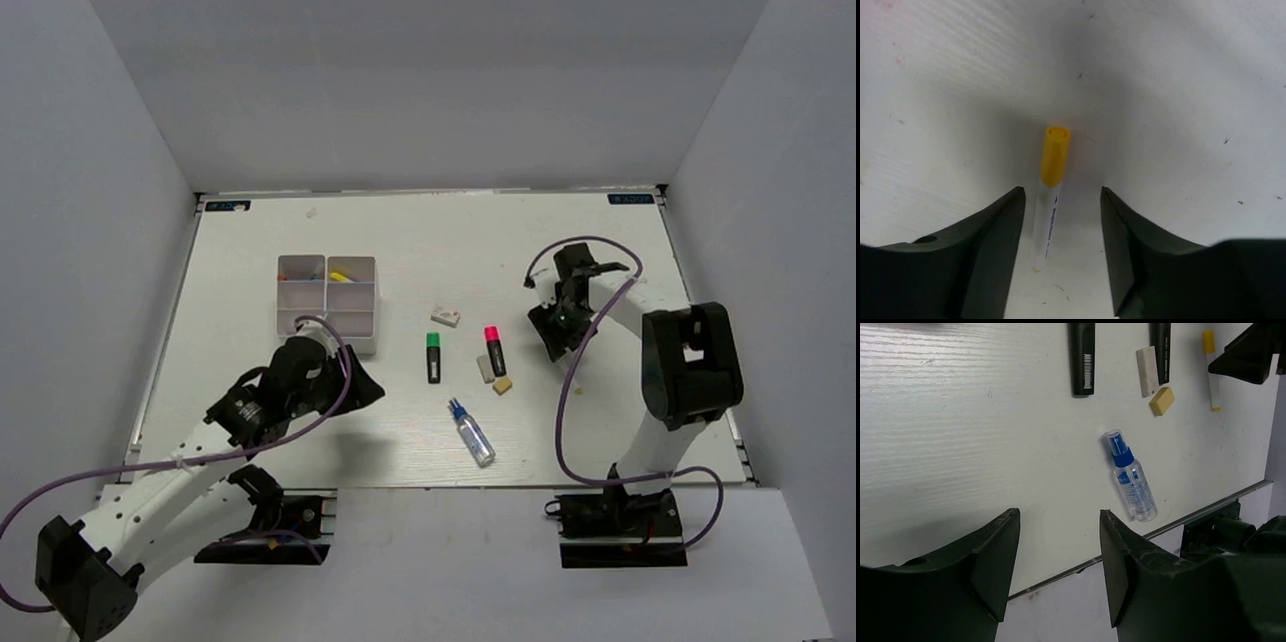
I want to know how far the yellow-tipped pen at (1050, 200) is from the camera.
15.5 cm
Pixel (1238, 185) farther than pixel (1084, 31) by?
5.1 cm
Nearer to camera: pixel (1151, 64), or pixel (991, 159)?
pixel (1151, 64)
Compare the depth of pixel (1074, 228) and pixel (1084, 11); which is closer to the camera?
pixel (1084, 11)
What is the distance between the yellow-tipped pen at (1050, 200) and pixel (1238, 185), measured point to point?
11.1 cm
